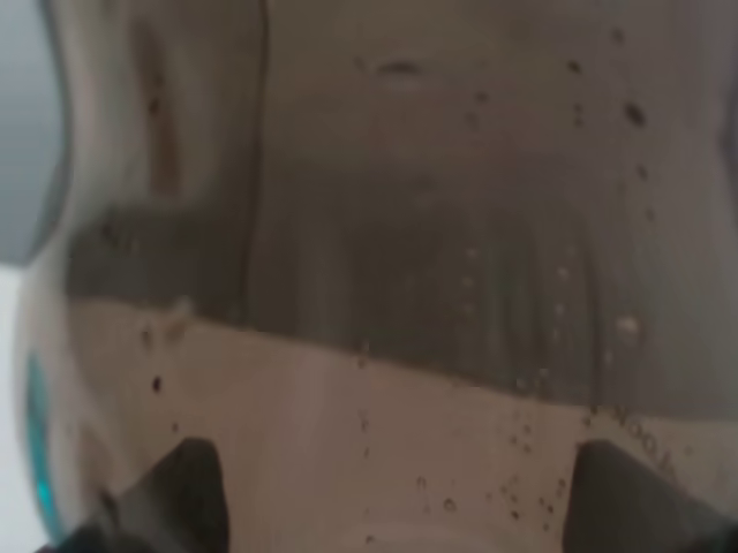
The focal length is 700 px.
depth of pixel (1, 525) 28.2cm
